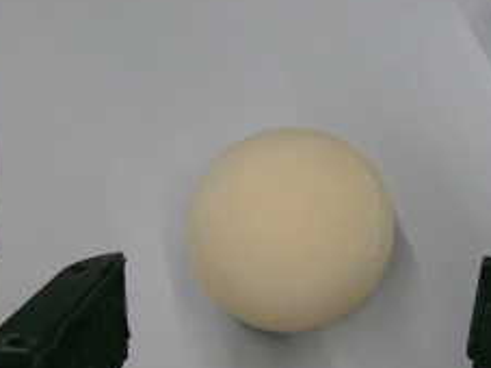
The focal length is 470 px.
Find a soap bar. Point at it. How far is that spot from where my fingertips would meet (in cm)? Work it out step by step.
Where the fingertips would meet: at (289, 271), depth ≈ 11.2 cm
Soap bar: at (288, 228), depth ≈ 13.9 cm
Ahead = object depth - fingertip depth = 13.9 - 11.2 = 2.7 cm
Right of the fingertips ≈ 0.2 cm
Down from the fingertips ≈ -1.1 cm
Distance = √(ahead² + right² + down²) = √(2.7² + 0.2² + (-1.1)²) = 2.9 cm
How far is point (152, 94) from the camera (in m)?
0.210
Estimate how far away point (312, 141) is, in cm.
15.5
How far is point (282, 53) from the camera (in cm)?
21.3
